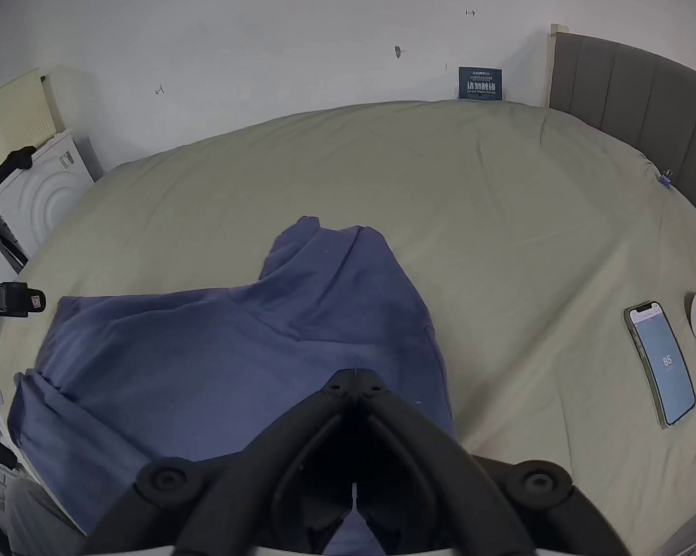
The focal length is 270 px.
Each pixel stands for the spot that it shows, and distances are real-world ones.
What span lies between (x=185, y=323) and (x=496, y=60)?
1166 mm

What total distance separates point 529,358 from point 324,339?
0.589 feet

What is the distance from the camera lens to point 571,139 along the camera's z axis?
427 millimetres

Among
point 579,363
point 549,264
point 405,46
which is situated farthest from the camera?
point 405,46

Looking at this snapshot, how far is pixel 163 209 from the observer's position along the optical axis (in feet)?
1.54

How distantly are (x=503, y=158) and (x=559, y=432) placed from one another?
1.433 ft

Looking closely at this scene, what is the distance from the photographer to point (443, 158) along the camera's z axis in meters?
0.42

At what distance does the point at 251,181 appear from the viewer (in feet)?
1.53

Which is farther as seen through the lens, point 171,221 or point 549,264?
point 171,221

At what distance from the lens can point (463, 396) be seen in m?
0.19

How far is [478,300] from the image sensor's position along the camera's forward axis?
23.7 cm

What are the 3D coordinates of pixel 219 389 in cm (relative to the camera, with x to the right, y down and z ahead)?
(-11.5, 10.2, 21.3)

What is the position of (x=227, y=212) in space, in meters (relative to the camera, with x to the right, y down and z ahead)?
(-0.200, -0.105, 0.405)

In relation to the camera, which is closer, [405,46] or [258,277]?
[258,277]

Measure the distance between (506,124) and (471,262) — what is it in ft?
1.67

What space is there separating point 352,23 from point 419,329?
0.97m

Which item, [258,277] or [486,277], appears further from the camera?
[258,277]

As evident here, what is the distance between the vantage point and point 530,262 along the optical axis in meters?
0.25

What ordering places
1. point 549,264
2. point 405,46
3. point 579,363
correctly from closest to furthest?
point 579,363 < point 549,264 < point 405,46

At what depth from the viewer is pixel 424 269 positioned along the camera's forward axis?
0.27 metres

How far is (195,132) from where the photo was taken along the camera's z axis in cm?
91.6

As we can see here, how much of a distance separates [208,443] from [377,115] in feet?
2.54

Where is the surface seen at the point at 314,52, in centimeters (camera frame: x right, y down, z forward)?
(-12.6, -77.0, 70.0)
